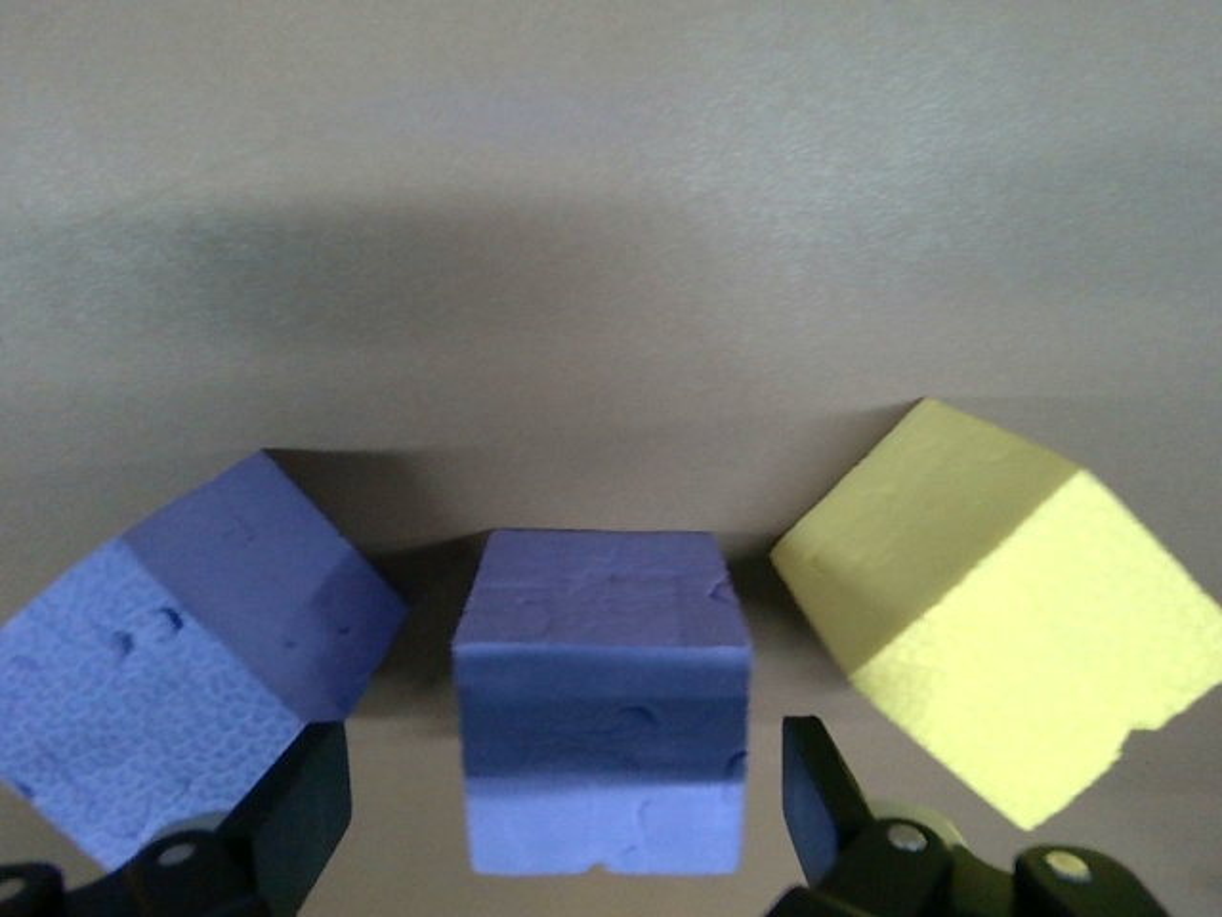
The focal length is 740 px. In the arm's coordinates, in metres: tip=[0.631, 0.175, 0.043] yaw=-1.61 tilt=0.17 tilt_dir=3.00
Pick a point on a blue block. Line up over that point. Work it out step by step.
Blue block: pixel (604, 644)
Spot straight below the gripper: (566, 730)
Error right in the image: about 0.009 m
Error up in the image: about 0.027 m
Image right, in the arm's axes = (cos(yaw), sin(yaw)) = (cos(-1.61), sin(-1.61)) = (-0.039, -0.999)
Image up, in the arm's axes = (-sin(yaw), cos(yaw)) = (0.999, -0.039)
Move = error right * image right + error up * image up = 0.009 * (-0.039, -0.999) + 0.027 * (0.999, -0.039) = (0.027, -0.010) m
Goal = tip + move = (0.631, 0.175) + (0.027, -0.010) = (0.658, 0.165) m
Distance to move = sqrt(0.027^2 + (-0.010)^2) = 0.029 m
Lined up to begin with (within 0.02 m)? 0.029 >= 0.02, so no
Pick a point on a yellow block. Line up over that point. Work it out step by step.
Yellow block: pixel (995, 600)
Spot straight below the gripper: (566, 730)
Error right in the image: about 0.081 m
Error up in the image: about 0.040 m
Image right, in the arm's axes = (cos(yaw), sin(yaw)) = (cos(-1.61), sin(-1.61)) = (-0.039, -0.999)
Image up, in the arm's axes = (-sin(yaw), cos(yaw)) = (0.999, -0.039)
Move = error right * image right + error up * image up = 0.081 * (-0.039, -0.999) + 0.040 * (0.999, -0.039) = (0.037, -0.082) m
Goal = tip + move = (0.631, 0.175) + (0.037, -0.082) = (0.668, 0.093) m
Distance to move = sqrt(0.037^2 + (-0.082)^2) = 0.090 m
Lined up to begin with (within 0.02 m)? 0.090 >= 0.02, so no
